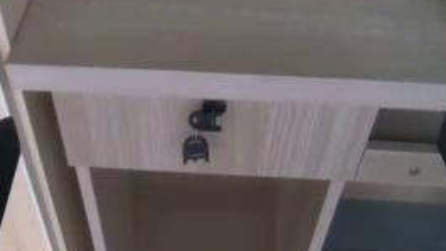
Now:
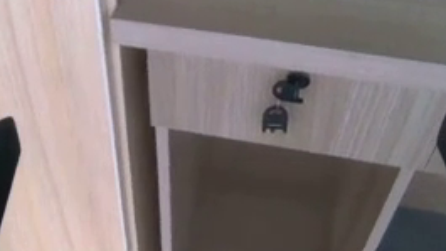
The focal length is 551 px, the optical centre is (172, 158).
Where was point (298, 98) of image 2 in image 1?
[216, 126]
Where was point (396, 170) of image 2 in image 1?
[326, 183]
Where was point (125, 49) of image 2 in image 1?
[28, 94]
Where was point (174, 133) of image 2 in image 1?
[95, 171]
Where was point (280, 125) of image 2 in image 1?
[201, 154]
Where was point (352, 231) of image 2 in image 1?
[293, 238]
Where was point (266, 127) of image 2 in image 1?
[188, 157]
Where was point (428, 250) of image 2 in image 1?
[370, 239]
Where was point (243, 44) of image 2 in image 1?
[151, 78]
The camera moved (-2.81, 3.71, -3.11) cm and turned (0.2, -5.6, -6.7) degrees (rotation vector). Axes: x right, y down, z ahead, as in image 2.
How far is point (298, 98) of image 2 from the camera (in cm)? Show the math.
In image 1: (216, 126)
Lens distortion: small
Corrected for the turn = (216, 126) rotated by (-0.2, 5.6, 6.7) degrees = (274, 136)
Parallax in y = 136 - 98 = 38 px
Pixels from centre = 136 - 158 = -22 px
Depth = (focal length · move down - pixels from centre · move ahead) / parallax = (551 · 3.71 - (-22) · (-3.11)) / 38 = (2044.21 - 68.42) / 38 = 1975.79 / 38 = 52.0 cm
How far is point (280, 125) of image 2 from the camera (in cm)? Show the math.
In image 1: (201, 154)
Lens distortion: small
Corrected for the turn = (201, 154) rotated by (-0.2, 5.6, 6.7) degrees = (255, 163)
Parallax in y = 163 - 125 = 38 px
Pixels from centre = 163 - 158 = 5 px
Depth = (focal length · move down - pixels from centre · move ahead) / parallax = (551 · 3.71 - 5 · (-3.11)) / 38 = (2044.21 - (-15.55)) / 38 = 2059.76 / 38 = 54.2 cm
